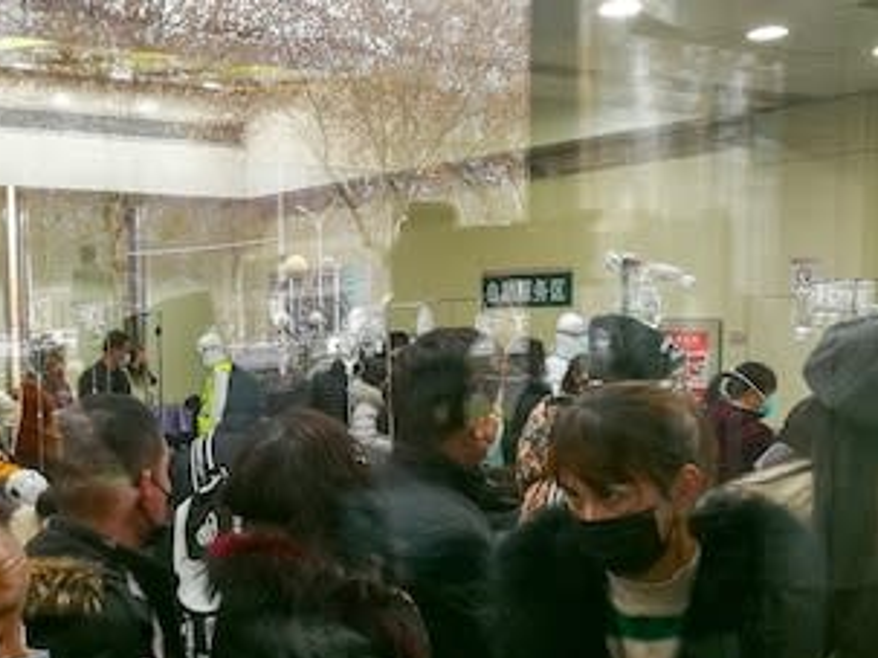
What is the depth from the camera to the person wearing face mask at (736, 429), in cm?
216.0
